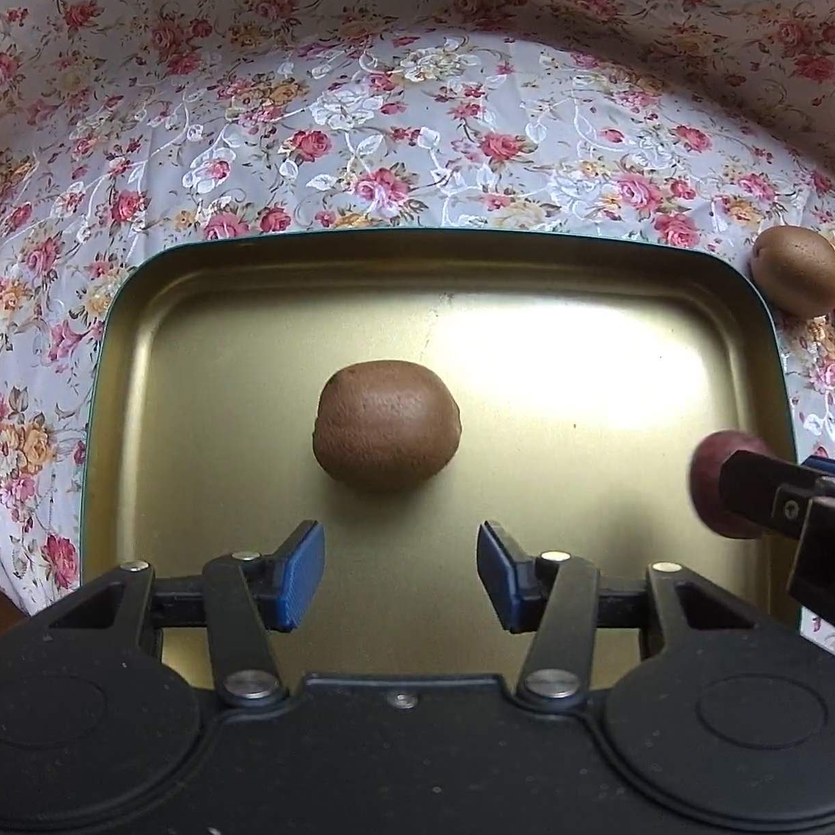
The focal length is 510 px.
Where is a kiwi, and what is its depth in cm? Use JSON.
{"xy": [386, 432], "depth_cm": 18.0}
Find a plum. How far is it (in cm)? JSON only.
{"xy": [714, 450], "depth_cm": 14.8}
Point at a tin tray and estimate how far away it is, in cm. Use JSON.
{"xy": [588, 360], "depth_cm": 22.8}
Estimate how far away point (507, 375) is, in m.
0.23
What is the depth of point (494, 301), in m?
0.23
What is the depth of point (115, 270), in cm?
24.8
